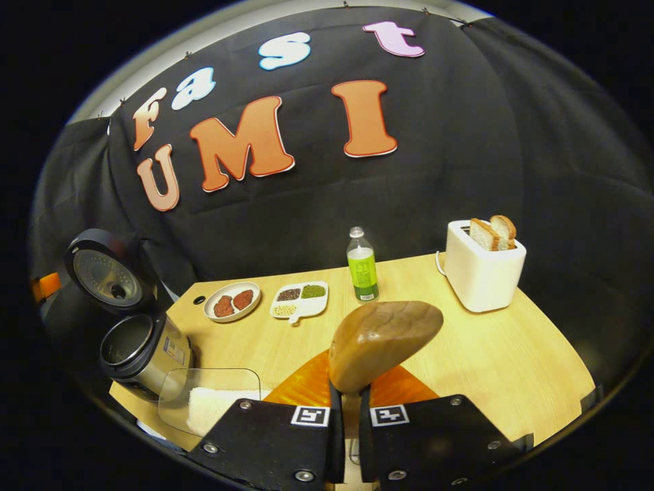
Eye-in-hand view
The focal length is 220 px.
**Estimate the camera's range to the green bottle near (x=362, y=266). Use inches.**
18.5

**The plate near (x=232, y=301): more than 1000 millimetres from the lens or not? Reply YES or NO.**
NO

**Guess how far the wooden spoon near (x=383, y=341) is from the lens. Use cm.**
6.7

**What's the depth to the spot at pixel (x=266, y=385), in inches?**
12.6

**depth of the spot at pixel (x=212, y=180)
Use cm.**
67.9

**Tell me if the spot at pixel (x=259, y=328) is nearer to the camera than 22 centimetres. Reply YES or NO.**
NO

